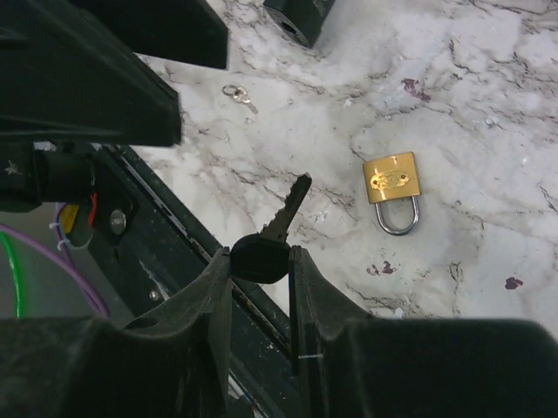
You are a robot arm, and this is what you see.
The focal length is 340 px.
If my eyes are on the small brass padlock at (390, 176) and I'm where the camera is, should I glance right or left to spot the black padlock at (301, 17)?
left

Which way in the image would the small brass padlock at (390, 176) need to slide to cover the key at (260, 254), right or left?
left

Suppose a cable pulls the key at (260, 254) and the black padlock at (301, 17) toward the lens at the same speed. Does the black padlock at (301, 17) arrive first?
no

If the items were listed from top to bottom as they appear in the image, would the black padlock at (301, 17) come before the key at (260, 254)?
yes

